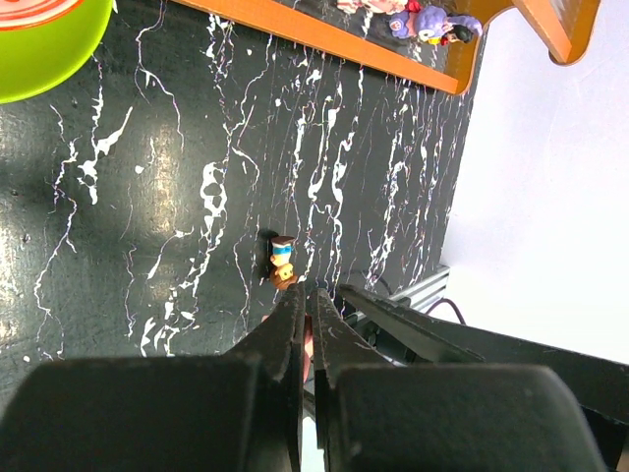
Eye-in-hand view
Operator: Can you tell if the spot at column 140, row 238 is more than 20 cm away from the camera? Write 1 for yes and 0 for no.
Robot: 1
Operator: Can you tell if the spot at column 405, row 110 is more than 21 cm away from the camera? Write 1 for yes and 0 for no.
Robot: 1
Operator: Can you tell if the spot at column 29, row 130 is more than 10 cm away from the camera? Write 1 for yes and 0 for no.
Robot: 1
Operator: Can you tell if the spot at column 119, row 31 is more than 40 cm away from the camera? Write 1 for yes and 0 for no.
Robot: 0
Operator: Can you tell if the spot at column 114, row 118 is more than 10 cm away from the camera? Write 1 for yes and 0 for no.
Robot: 1
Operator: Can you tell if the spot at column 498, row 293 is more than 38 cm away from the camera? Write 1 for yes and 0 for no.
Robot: 1
